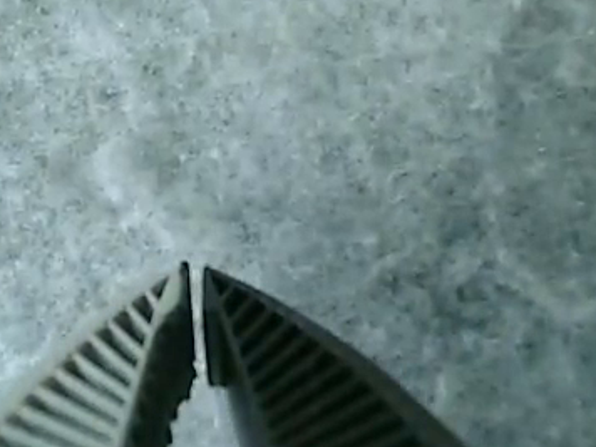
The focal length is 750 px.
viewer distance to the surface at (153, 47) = 16 centimeters.
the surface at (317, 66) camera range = 15 centimeters.
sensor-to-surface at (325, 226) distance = 15 centimeters.
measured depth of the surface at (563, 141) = 14 centimeters.
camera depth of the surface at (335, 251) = 15 centimeters.
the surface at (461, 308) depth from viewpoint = 14 centimeters.
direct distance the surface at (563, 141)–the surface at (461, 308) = 4 centimeters.
